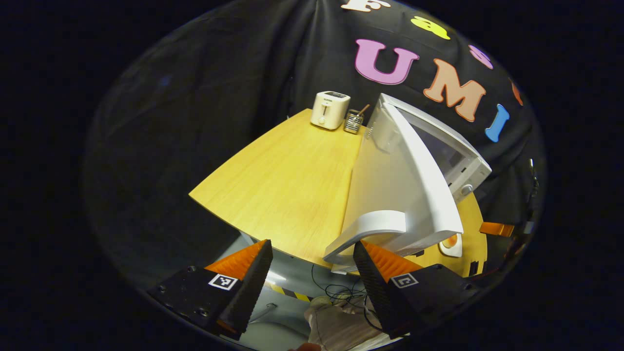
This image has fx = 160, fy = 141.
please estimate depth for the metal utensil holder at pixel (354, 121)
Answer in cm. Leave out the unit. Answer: 65
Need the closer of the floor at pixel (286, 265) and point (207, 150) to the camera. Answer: point (207, 150)
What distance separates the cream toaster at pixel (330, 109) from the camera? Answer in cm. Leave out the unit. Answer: 56
